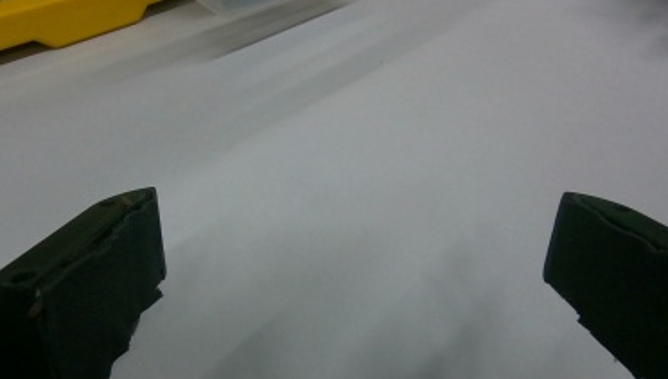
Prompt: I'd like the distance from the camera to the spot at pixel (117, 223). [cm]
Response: Close to 7.2 cm.

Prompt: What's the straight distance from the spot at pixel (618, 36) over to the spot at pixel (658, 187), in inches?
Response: About 5.9 in, straight-line.

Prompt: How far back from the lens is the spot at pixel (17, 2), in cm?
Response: Approximately 18.8 cm.

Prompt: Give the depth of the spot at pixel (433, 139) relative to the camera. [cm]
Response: 19.1 cm or so.

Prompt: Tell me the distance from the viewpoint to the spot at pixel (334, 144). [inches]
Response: That's 7.2 in.

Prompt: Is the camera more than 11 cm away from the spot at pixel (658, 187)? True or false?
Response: true

